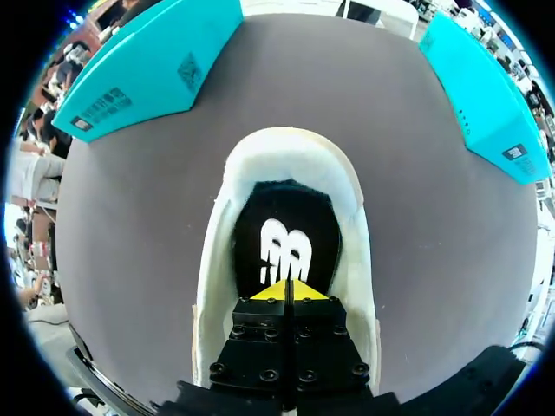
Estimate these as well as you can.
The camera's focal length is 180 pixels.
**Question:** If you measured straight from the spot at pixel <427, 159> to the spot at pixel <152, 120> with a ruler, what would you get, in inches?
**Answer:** About 15.0 inches.

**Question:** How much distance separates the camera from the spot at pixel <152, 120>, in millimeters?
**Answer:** Looks like 186 millimeters.

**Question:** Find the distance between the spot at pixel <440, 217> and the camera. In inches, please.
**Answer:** I'd estimate 6.4 inches.

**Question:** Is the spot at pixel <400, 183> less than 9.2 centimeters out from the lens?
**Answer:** no

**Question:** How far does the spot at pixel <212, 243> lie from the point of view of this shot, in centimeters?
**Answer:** I'd say 8.1 centimeters.

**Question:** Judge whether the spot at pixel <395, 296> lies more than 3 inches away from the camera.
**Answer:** yes

